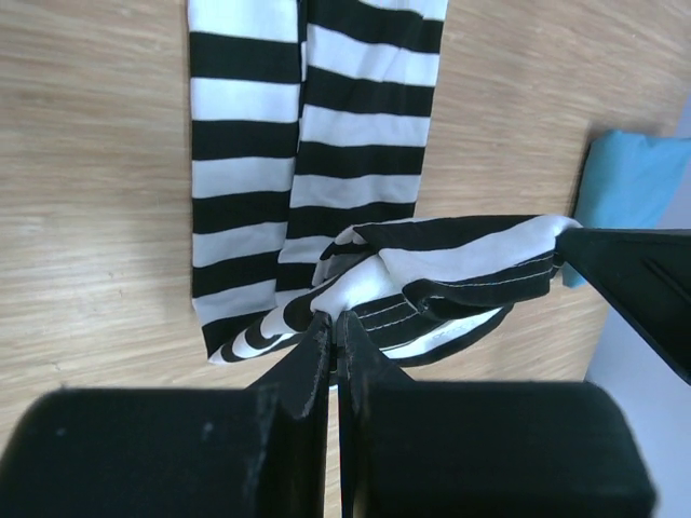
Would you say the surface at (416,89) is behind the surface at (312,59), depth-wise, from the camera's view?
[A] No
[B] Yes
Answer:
B
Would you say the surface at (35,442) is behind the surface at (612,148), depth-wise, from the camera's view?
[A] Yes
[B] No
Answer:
B
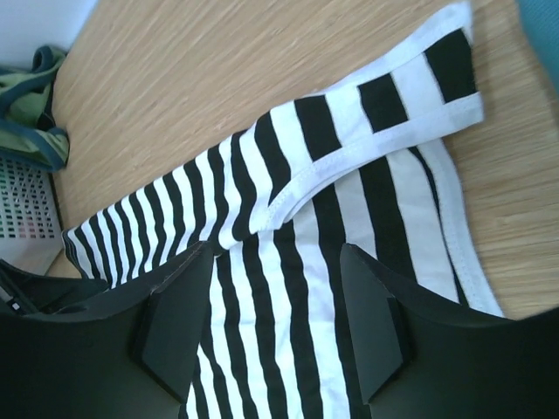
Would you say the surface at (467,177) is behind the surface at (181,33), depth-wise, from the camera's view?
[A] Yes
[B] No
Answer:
B
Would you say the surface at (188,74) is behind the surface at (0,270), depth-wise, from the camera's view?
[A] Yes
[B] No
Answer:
B
